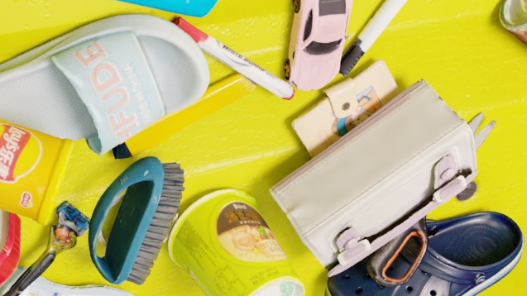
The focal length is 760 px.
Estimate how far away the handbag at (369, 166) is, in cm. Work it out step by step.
Edges: (305, 246), (483, 115)
Actual size across the line of sight ≈ 23.2 cm
Size in pixels = √((483 − 305)² + (246 − 115)²) = 221 px
Distance = focal length × actual size / size in pixels = 760 × 23.2 / 221 = 79.8 cm
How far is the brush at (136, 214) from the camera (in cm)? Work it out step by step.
Edges: (159, 159), (105, 279)
Actual size across the line of sight ≈ 12.6 cm
Size in pixels = √((159 − 105)² + (279 − 159)²) = 132 px
Distance = focal length × actual size / size in pixels = 760 × 12.6 / 132 = 72.5 cm
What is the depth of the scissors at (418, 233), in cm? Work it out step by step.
Edges: (495, 122), (375, 280)
Actual size across the line of sight ≈ 22.6 cm
Size in pixels = √((495 − 375)² + (280 − 122)²) = 198 px
Distance = focal length × actual size / size in pixels = 760 × 22.6 / 198 = 86.7 cm
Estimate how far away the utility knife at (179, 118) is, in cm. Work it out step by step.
Edges: (114, 155), (247, 79)
Actual size across the line of sight ≈ 14.7 cm
Size in pixels = √((247 − 114)² + (155 − 79)²) = 153 px
Distance = focal length × actual size / size in pixels = 760 × 14.7 / 153 = 73.0 cm
